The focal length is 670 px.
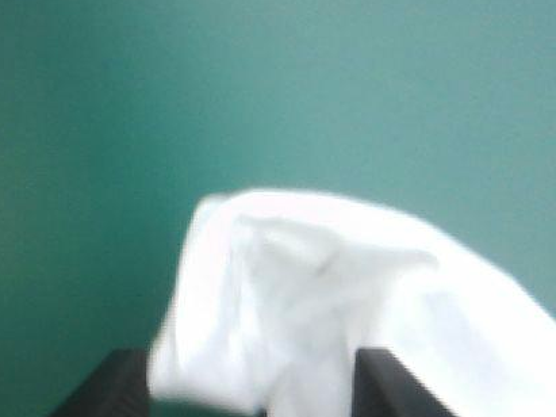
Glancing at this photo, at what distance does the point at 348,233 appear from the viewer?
0.173 metres

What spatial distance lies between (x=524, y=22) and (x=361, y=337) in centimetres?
9.9

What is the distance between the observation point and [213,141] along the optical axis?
0.190m

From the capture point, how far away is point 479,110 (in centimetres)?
18.6

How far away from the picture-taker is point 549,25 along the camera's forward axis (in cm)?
19.0

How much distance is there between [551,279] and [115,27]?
0.464 feet

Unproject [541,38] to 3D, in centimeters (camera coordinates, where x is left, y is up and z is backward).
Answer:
(-7.2, 4.7, -18.9)

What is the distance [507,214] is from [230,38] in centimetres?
9.2

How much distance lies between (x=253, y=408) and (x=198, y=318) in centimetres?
2.7

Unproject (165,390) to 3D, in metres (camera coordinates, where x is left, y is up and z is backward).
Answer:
(0.029, -0.048, -0.173)

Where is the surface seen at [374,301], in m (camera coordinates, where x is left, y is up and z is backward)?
(-0.024, -0.023, -0.169)

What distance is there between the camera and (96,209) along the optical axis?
0.189 meters

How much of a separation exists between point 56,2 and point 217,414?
0.436ft

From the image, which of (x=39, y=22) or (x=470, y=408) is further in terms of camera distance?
(x=39, y=22)

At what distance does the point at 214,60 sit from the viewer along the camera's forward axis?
196mm

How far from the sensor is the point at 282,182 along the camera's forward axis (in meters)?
0.185

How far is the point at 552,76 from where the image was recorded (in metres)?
0.187

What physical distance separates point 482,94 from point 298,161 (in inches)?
2.09

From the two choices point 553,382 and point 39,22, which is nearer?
point 553,382

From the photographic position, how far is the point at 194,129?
0.191 metres
